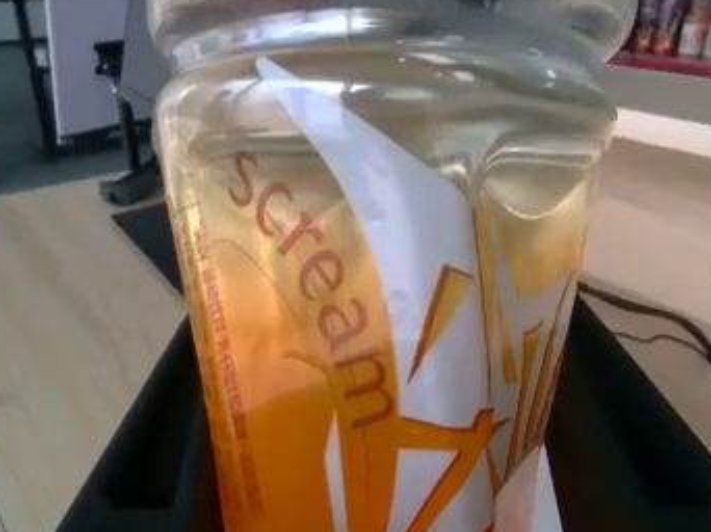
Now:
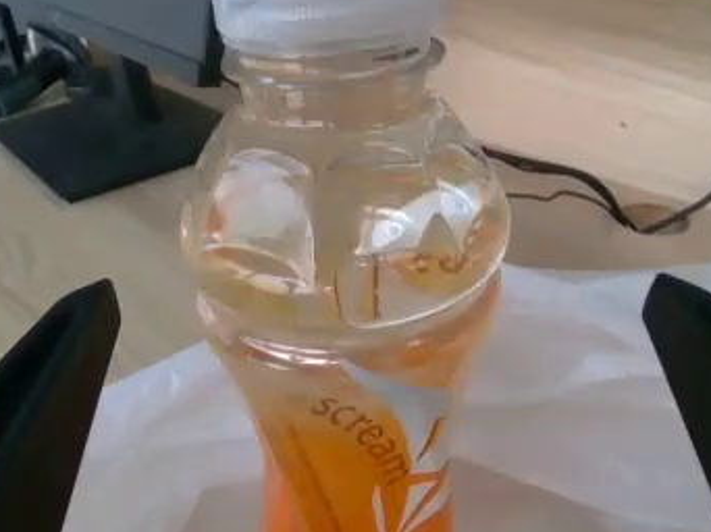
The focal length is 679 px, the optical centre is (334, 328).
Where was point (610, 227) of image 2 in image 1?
[705, 372]
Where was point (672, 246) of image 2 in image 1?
out of view
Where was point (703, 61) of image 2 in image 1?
out of view
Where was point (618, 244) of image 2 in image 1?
out of view
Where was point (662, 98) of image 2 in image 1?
out of view
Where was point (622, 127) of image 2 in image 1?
out of view
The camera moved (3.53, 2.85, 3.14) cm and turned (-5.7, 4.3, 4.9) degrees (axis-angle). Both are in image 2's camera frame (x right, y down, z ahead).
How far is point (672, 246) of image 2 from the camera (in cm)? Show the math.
Match in image 1: out of view, so can't triangulate
Depth by eye ≈ 39.7 cm
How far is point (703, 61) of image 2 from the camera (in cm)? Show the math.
Match in image 1: out of view, so can't triangulate
Depth by eye ≈ 40.4 cm
